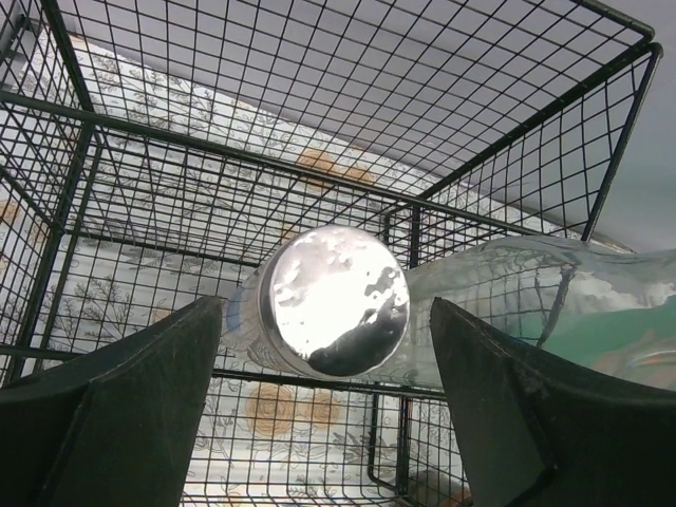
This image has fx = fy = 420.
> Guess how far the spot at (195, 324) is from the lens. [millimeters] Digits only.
123
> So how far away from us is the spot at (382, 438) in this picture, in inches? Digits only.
13.1
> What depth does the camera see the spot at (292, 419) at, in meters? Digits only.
0.313
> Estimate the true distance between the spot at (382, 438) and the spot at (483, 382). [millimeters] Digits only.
261
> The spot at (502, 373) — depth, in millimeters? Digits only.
90
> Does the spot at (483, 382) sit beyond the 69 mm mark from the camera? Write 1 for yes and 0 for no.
1
